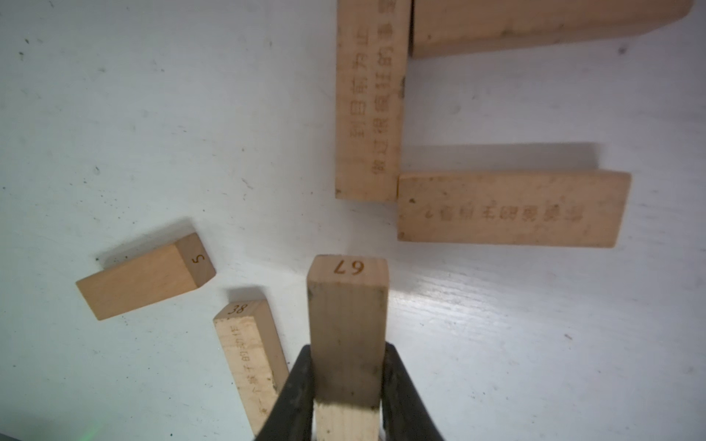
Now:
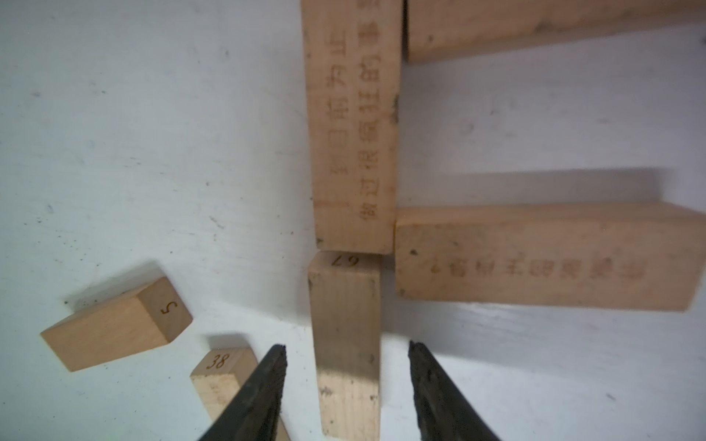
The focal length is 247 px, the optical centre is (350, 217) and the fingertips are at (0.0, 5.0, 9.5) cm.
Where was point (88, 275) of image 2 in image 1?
[122, 232]
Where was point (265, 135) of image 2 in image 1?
[296, 109]
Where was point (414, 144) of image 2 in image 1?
[414, 120]
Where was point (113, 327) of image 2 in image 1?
[148, 273]
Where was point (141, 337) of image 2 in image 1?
[173, 283]
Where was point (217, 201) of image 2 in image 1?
[250, 165]
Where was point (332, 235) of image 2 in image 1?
[349, 187]
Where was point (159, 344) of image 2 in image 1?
[188, 289]
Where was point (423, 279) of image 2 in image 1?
[419, 223]
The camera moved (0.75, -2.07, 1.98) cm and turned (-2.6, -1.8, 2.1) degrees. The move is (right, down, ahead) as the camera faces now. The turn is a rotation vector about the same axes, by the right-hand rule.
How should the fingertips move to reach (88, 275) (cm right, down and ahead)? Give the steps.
In image 1: (122, 232)
Lens distortion: small
Corrected for the turn = (122, 232) rotated by (2.6, 1.8, -2.1) degrees = (137, 228)
Parallax in x = 137 - 88 = 49 px
Pixels from centre = 137 - 350 = -213 px
Depth = (focal length × move right - pixels from centre × move ahead) / parallax = (247 × 0.75 - (-213) × 1.98) / 49 = (185.25 - (-421.74)) / 49 = 606.99 / 49 = 12.4 cm
Right of the camera ≈ -13.2 cm
Down from the camera ≈ 2.7 cm
Offset = (right, down, depth) - fingertips = (-13.2, 2.7, 12.4) - (0.0, 5.0, 9.5) = (-13.2, -2.3, 2.9) cm
Would the fingertips close on that exact spot? no
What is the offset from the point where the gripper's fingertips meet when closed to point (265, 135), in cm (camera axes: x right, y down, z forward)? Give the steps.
In image 1: (296, 109)
Lens distortion: small, but non-square pixels can throw off triangulation
Depth by eye ≈ 8.4 cm
Right of the camera ≈ -2.9 cm
Down from the camera ≈ -2.6 cm
Offset = (right, down, depth) - fingertips = (-2.9, -2.6, 8.4) - (0.0, 5.0, 9.5) = (-2.9, -7.6, -1.1) cm
Would the fingertips close on that exact spot? no
